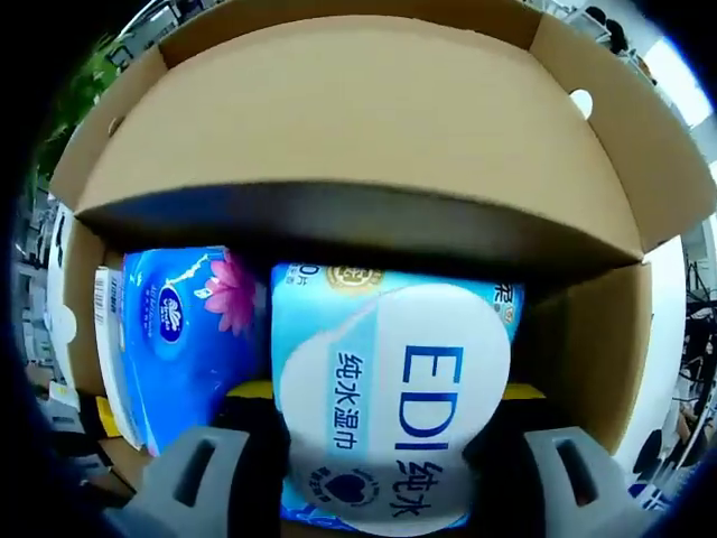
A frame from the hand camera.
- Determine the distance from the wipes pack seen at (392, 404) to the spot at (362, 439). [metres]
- 0.018 m
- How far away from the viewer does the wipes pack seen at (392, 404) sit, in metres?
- 0.067 m
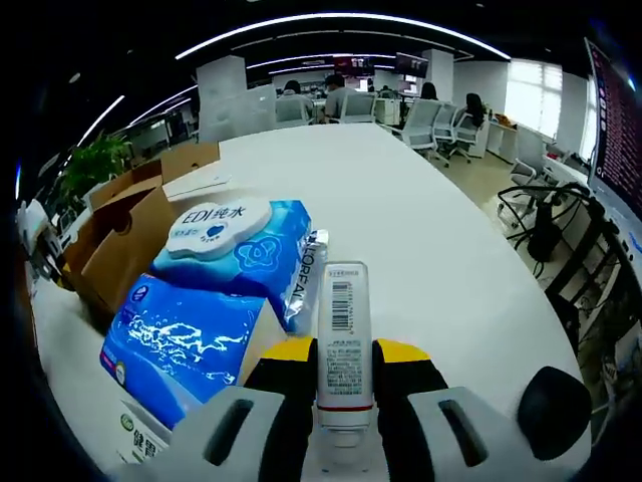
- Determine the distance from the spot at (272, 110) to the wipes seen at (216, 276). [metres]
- 1.042 m
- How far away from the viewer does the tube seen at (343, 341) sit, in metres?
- 0.100 m
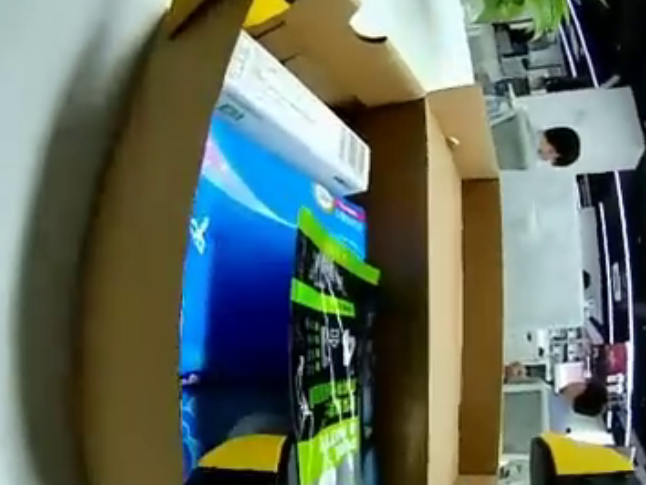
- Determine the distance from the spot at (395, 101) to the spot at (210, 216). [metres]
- 0.169 m
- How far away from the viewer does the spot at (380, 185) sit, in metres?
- 0.237 m
